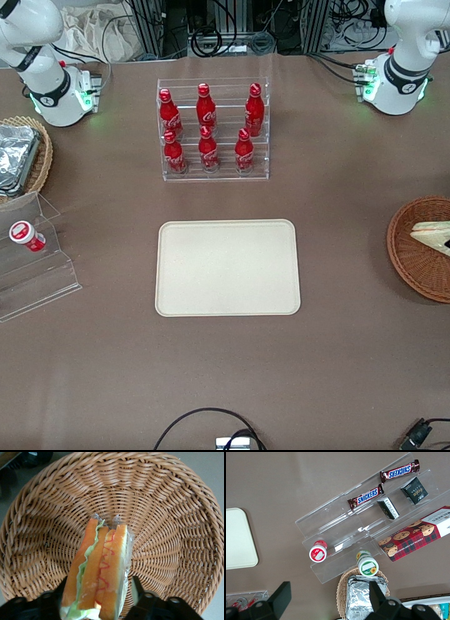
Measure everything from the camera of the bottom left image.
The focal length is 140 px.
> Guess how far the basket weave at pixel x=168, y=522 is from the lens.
8.2 inches
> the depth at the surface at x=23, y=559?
6.7 inches
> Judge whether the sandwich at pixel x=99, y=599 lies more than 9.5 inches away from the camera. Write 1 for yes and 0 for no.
0
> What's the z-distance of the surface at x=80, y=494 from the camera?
7.1 inches
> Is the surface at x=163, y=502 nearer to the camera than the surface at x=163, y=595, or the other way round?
the surface at x=163, y=502
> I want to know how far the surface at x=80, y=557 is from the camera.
5.2 inches
